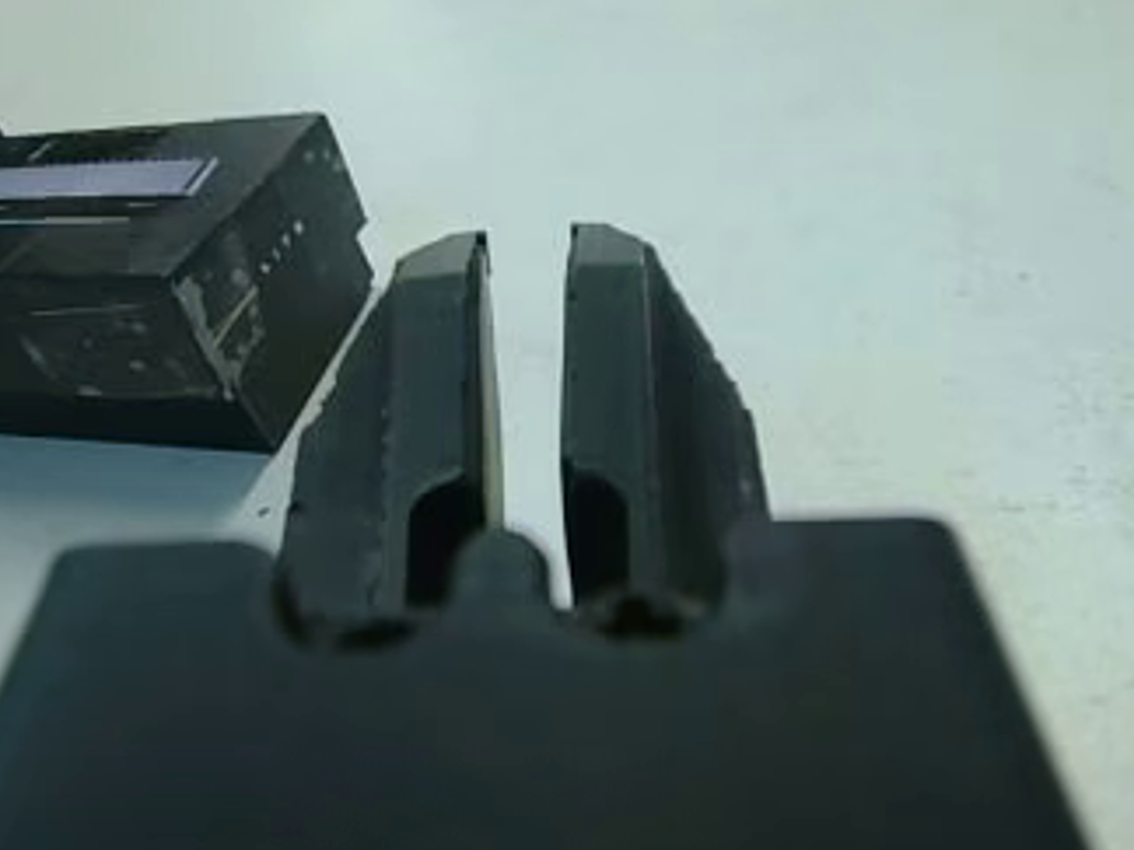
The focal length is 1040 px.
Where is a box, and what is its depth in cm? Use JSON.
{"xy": [155, 285], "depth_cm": 16.8}
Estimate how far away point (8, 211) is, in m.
0.198
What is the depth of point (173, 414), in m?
0.189
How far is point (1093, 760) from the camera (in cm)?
11.7
